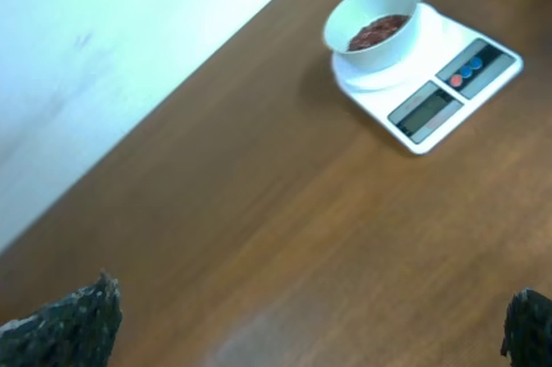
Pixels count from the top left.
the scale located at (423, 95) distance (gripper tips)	16.2 inches.
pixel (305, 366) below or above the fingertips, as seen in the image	Below.
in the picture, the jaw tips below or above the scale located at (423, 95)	Below.
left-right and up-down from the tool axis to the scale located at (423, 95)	Right by 4.6 inches; down by 2.7 inches.
